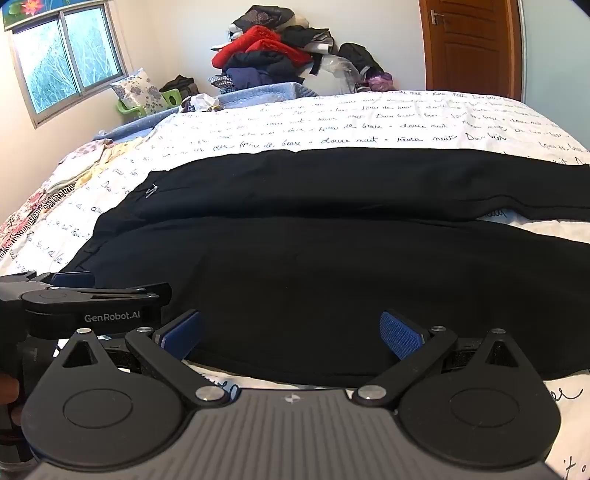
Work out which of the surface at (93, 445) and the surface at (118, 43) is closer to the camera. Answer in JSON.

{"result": "surface at (93, 445)"}

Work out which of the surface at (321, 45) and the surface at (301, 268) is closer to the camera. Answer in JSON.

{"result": "surface at (301, 268)"}

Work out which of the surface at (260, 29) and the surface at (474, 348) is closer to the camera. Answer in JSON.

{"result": "surface at (474, 348)"}

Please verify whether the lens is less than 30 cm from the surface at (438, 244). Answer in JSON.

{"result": true}

